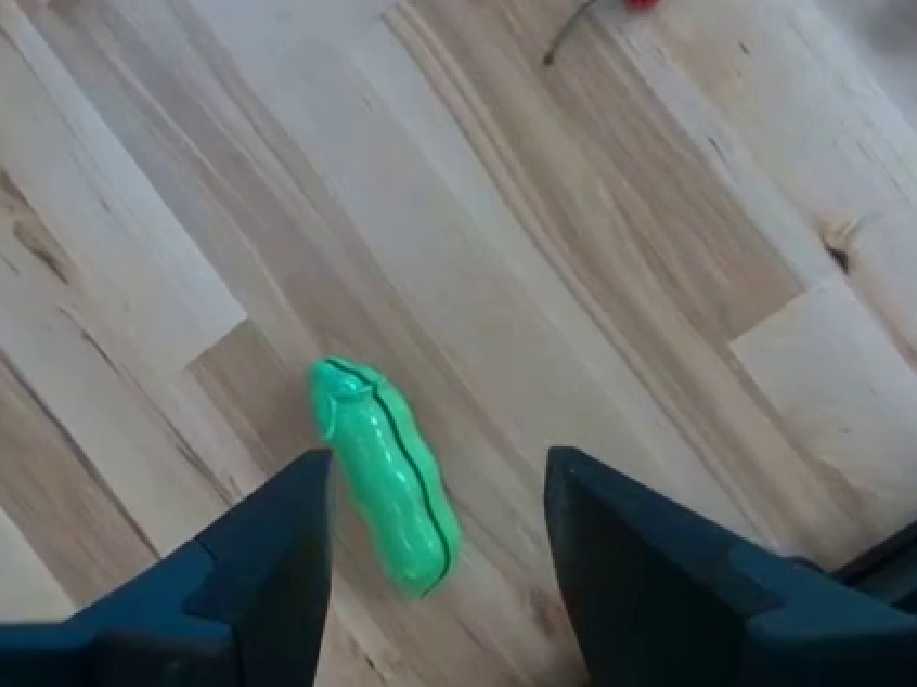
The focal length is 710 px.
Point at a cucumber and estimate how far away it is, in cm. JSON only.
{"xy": [384, 456], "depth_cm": 24.2}
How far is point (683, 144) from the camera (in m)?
0.252
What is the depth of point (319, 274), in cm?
27.1
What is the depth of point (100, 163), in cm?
27.4
